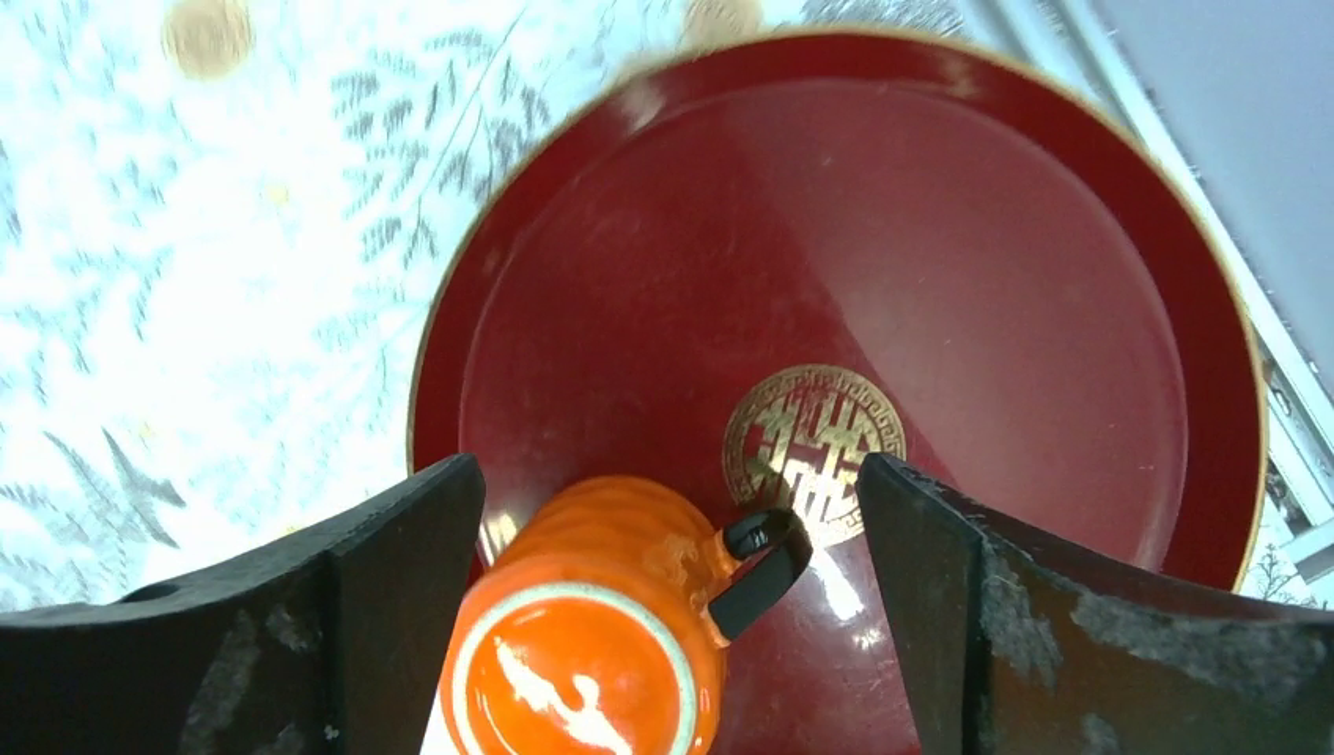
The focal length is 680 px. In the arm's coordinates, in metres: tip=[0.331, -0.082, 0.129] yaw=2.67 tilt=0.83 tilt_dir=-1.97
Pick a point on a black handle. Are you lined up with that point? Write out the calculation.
Black handle: pixel (771, 530)
Spot straight below the gripper: (697, 417)
Gap right in the image ≈ 0.027 m
Gap up in the image ≈ -0.032 m
Image right, in the arm's axes = (cos(yaw), sin(yaw)) = (cos(2.67), sin(2.67)) = (-0.891, 0.454)
Image up, in the arm's axes = (-sin(yaw), cos(yaw)) = (-0.454, -0.891)
Move = gap right × image right + gap up × image up = 0.027 × (-0.891, 0.454) + (-0.032) × (-0.454, -0.891) = (-0.010, 0.041) m
Goal = tip + move = (0.331, -0.082) + (-0.010, 0.041) = (0.321, -0.041) m
Distance to move = √((-0.010)² + 0.041²) = 0.042 m
Lined up (within 0.02 m)? 0.042 ≥ 0.02, so no
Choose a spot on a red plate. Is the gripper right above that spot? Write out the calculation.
Red plate: pixel (836, 255)
Spot straight below the gripper: (697, 417)
Gap right in the image ≈ 0.053 m
Gap up in the image ≈ 0.062 m
Image right, in the arm's axes = (cos(yaw), sin(yaw)) = (cos(2.67), sin(2.67)) = (-0.891, 0.454)
Image up, in the arm's axes = (-sin(yaw), cos(yaw)) = (-0.454, -0.891)
Move = gap right × image right + gap up × image up = 0.053 × (-0.891, 0.454) + 0.062 × (-0.454, -0.891) = (-0.075, -0.031) m
Goal = tip + move = (0.331, -0.082) + (-0.075, -0.031) = (0.256, -0.113) m
Distance to move = √((-0.075)² + (-0.031)²) = 0.081 m
Lined up (within 0.02 m)? 0.081 ≥ 0.02, so no
